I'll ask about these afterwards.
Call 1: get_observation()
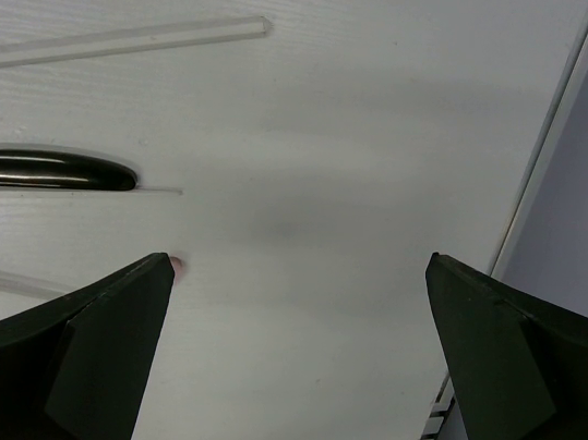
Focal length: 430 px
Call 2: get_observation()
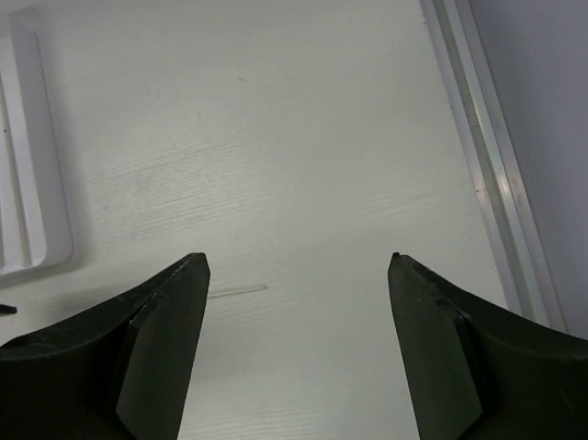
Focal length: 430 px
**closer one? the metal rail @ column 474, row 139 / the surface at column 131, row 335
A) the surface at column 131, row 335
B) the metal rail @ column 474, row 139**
A

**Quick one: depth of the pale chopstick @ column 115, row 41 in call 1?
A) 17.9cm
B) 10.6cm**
A

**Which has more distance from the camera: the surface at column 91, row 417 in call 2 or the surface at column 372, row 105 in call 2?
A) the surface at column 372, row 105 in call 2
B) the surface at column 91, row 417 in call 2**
A

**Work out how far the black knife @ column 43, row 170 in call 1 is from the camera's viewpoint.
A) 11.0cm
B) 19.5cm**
B

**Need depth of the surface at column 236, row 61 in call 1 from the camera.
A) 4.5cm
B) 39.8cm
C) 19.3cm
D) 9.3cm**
C

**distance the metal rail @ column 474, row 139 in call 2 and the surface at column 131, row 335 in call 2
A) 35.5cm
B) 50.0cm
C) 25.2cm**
A

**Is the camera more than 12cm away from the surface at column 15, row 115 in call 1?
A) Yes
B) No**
A

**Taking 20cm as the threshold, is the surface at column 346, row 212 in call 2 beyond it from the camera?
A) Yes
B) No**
A

